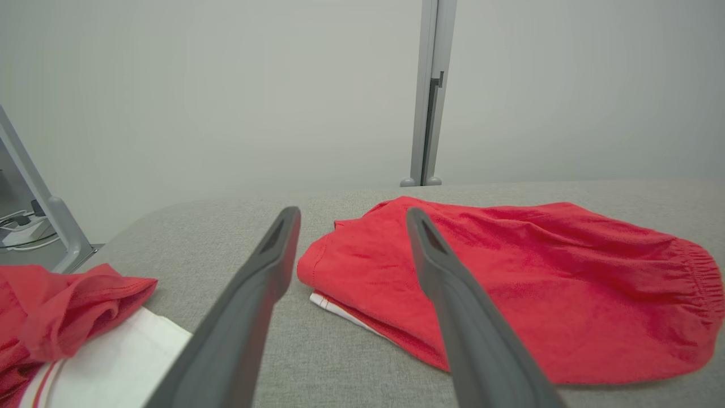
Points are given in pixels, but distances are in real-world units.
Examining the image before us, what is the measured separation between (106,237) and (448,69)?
1036mm

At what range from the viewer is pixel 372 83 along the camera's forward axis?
0.61 meters

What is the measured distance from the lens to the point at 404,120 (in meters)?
0.66

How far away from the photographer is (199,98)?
0.61 m

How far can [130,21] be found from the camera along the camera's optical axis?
529mm

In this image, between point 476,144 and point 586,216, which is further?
point 476,144

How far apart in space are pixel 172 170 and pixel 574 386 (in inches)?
32.64

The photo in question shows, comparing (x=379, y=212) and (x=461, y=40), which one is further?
(x=461, y=40)

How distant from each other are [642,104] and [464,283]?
90.9cm

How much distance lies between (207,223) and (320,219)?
15.7 centimetres

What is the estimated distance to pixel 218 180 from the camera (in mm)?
713

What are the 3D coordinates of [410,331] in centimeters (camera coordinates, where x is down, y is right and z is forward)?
(9.8, 3.5, 19.9)

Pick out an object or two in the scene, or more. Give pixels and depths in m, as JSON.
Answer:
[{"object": "white strip", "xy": [334, 306], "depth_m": 0.230}]

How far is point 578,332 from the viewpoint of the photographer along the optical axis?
0.18m

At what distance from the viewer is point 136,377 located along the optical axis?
19.2 centimetres

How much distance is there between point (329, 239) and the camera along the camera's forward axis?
0.26 metres

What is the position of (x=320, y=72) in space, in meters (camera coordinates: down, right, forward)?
(-0.267, -0.089, 0.597)

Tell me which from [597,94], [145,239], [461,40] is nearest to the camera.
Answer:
[145,239]
